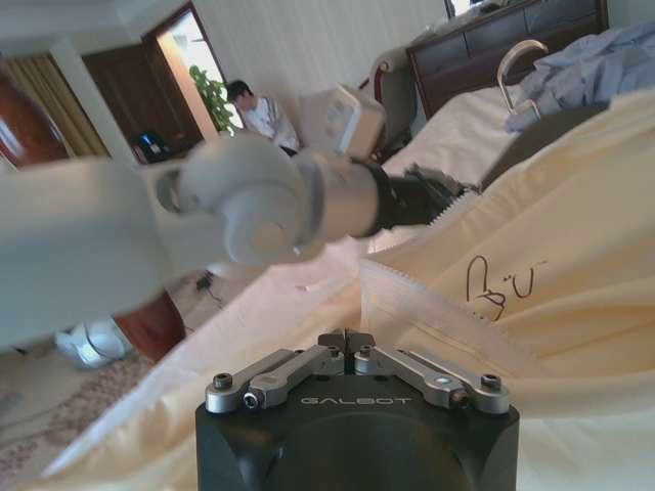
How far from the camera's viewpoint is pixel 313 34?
3559 millimetres

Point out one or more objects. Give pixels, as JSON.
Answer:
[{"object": "cream fabric", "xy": [511, 267]}]

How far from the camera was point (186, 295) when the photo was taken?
2.575 m

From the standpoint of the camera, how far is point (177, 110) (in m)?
4.725

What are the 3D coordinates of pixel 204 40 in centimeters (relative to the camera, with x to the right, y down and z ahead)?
(-125.5, -218.9, 419.0)

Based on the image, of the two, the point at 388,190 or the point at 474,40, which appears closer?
the point at 388,190

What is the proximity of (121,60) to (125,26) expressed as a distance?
1.713ft

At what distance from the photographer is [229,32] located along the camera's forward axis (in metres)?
3.945

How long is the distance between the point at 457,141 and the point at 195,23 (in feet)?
13.339

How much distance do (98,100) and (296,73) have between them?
81.79 inches

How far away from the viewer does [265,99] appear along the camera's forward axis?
344.1 cm

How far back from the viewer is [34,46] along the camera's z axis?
3881mm

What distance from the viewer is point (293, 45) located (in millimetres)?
3698

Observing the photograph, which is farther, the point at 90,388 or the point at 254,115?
the point at 254,115

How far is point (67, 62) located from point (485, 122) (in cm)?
450.5

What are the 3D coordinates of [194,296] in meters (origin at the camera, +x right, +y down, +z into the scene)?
(-0.803, 0.300, 2.505)

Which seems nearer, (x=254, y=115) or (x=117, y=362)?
(x=117, y=362)

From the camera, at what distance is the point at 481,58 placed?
262.7 centimetres
